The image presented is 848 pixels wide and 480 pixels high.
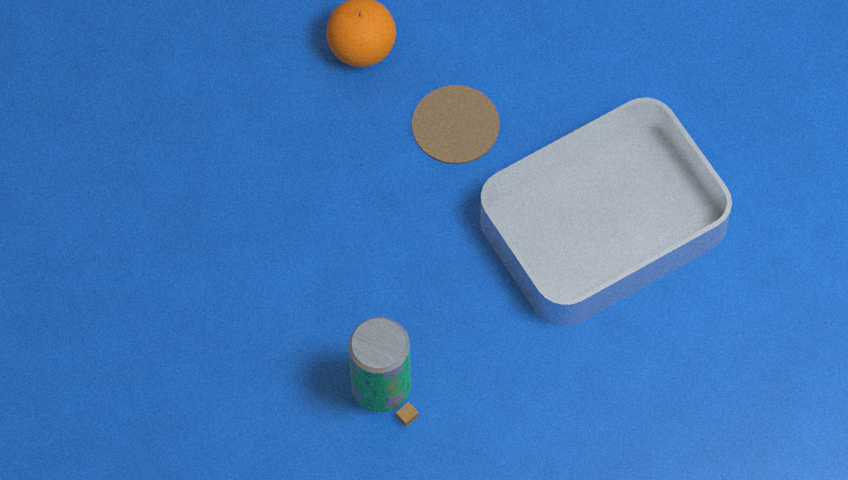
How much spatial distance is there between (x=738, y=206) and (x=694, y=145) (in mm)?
94

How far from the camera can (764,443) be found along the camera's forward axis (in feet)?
9.609

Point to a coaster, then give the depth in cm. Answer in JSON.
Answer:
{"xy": [455, 124], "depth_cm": 309.5}

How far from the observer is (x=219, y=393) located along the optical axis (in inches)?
116.48

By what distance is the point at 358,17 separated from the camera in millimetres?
3076

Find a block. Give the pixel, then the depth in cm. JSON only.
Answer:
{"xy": [407, 414], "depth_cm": 293.3}

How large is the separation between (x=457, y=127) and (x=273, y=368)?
0.364m

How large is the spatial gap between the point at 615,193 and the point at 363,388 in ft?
1.289

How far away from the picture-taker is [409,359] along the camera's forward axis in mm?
2875

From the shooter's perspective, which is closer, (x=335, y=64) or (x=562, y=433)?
(x=562, y=433)

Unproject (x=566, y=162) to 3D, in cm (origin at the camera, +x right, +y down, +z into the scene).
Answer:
(16.4, -8.9, 307.4)

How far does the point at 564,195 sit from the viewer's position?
3056 mm

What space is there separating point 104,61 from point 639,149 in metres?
0.637

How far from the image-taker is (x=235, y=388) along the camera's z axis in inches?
116.57

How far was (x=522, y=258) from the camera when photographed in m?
2.959

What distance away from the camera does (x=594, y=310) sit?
9.792 ft

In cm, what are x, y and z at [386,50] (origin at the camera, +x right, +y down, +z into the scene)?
(-4.4, -22.0, 309.4)
